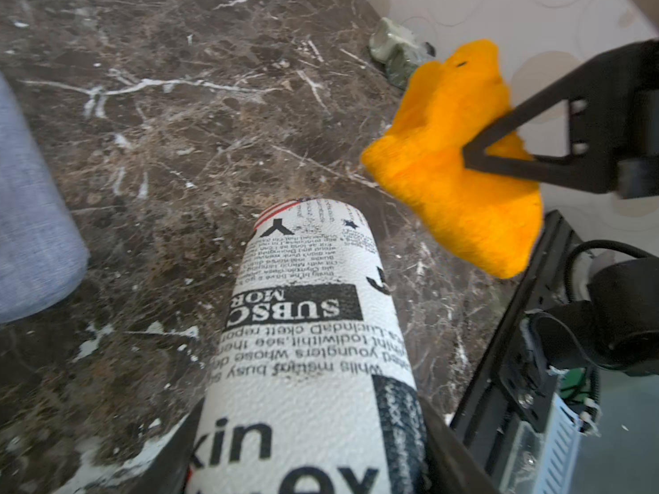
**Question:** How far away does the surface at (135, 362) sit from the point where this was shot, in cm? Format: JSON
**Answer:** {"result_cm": 17.8}

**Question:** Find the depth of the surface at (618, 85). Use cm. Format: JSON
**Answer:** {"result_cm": 15.7}

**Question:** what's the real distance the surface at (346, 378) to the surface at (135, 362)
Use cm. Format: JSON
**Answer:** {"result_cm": 16.6}

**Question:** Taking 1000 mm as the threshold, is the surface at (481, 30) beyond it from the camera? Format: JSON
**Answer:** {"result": false}

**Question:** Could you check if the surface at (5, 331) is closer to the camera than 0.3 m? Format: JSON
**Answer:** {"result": true}

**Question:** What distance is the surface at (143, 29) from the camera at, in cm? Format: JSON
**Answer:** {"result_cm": 28.3}

